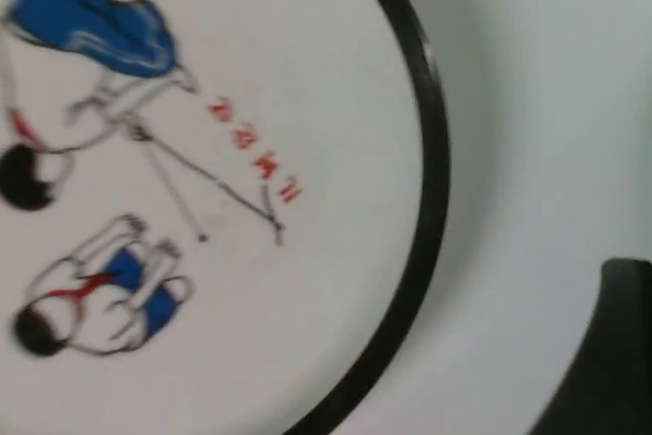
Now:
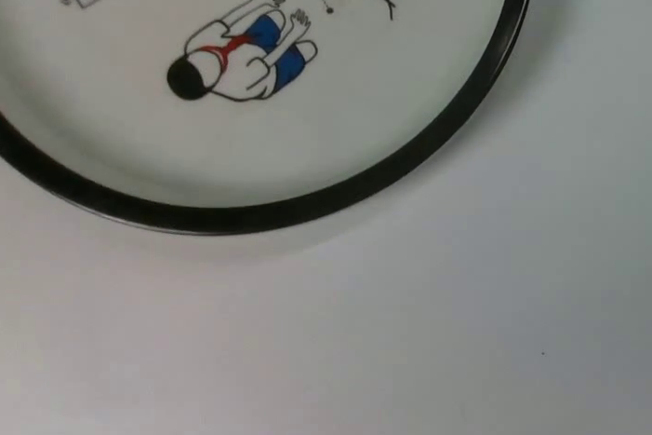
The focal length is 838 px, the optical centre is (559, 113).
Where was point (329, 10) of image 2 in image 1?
[202, 238]
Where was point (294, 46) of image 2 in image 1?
[162, 284]
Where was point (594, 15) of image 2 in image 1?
[523, 210]
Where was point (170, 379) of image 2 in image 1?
out of view
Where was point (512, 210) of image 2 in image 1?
out of view
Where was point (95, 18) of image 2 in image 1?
out of view
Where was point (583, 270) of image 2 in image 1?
out of view
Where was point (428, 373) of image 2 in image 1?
out of view
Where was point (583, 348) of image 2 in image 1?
out of view
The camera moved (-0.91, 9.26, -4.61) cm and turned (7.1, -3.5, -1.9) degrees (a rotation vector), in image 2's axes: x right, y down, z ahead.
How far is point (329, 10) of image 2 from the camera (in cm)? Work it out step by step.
Match in image 1: (202, 238)
Lens distortion: small
Without the rotation = (202, 238) rotated by (-7.1, 3.5, 1.9) degrees = (247, 331)
Shift in y = 331 − 10 = 321 px
Pixels from centre = 331 − 113 = 218 px
Depth = (focal length × move down − pixels from centre × move ahead) ÷ shift = (838 × 9.26 − 218 × (-4.61)) ÷ 321 = (7759.88 − (-1004.98)) ÷ 321 = 8764.86 ÷ 321 = 27.3 cm
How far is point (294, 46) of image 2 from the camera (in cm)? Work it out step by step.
Match in image 1: (162, 284)
Lens distortion: small
Without the rotation = (162, 284) rotated by (-7.1, 3.5, 1.9) degrees = (204, 377)
Shift in y = 377 − 46 = 331 px
Pixels from centre = 377 − 113 = 264 px
Depth = (focal length × move down − pixels from centre × move ahead) ÷ shift = (838 × 9.26 − 264 × (-4.61)) ÷ 331 = (7759.88 − (-1217.04)) ÷ 331 = 8976.92 ÷ 331 = 27.1 cm
